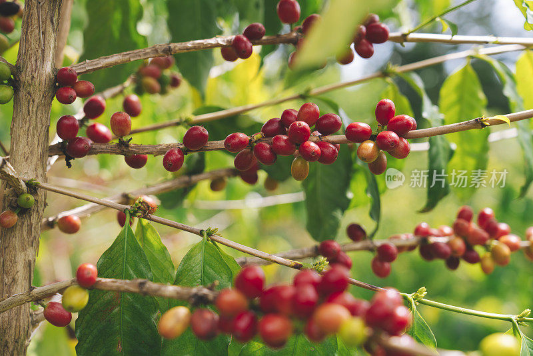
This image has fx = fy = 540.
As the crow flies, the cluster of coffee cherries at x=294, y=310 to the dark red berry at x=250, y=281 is 0.025 m.
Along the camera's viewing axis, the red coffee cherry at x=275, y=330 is 0.209 m out.
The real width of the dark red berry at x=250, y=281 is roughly 0.013 m.
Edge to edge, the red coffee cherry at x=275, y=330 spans 0.013 m.
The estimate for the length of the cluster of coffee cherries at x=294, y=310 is 0.098 m.
